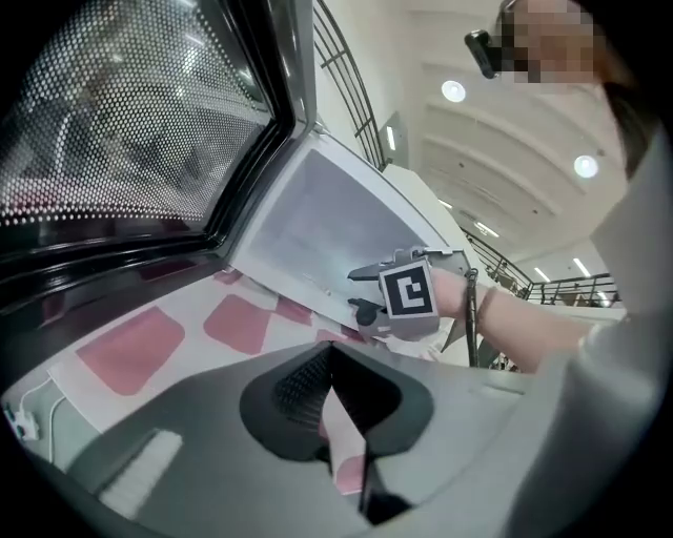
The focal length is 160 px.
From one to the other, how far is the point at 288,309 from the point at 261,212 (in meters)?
0.148

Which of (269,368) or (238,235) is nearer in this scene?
(269,368)

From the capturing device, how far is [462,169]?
2529 millimetres

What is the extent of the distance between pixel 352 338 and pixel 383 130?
319.8cm

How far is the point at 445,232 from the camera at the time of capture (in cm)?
214.5

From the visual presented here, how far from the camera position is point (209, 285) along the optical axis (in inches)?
6.67

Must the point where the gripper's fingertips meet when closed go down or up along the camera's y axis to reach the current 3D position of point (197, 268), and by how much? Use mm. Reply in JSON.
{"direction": "up", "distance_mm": 52}

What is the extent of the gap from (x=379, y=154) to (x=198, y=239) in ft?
10.595

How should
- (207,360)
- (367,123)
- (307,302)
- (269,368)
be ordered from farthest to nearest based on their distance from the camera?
1. (367,123)
2. (307,302)
3. (207,360)
4. (269,368)

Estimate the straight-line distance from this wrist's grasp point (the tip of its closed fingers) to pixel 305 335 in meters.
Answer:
0.127

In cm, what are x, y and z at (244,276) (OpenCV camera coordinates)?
(-13.9, 1.5, 22.7)

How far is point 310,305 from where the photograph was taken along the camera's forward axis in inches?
10.13

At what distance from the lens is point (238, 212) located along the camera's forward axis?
0.496ft

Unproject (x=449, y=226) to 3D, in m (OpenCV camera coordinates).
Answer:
(1.801, -0.637, 2.133)

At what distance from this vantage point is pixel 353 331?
11.93 inches

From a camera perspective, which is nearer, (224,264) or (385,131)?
(224,264)

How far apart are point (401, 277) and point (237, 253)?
0.209 metres

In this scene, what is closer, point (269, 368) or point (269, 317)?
point (269, 368)

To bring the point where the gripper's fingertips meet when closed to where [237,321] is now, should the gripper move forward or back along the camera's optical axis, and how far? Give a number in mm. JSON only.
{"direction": "forward", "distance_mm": 54}

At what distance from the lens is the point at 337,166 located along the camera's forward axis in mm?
191

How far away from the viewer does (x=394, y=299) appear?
14.9 centimetres

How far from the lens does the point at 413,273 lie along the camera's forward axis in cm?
13.6

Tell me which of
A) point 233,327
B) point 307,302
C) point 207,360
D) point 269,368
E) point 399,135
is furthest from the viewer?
point 399,135

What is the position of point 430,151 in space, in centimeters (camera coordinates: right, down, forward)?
(207.8, -249.9, 267.9)

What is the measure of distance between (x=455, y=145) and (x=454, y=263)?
382.5 cm

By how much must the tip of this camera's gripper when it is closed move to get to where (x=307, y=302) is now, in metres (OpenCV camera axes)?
(-0.052, 0.004, 0.145)

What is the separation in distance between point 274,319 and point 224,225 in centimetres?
13.6
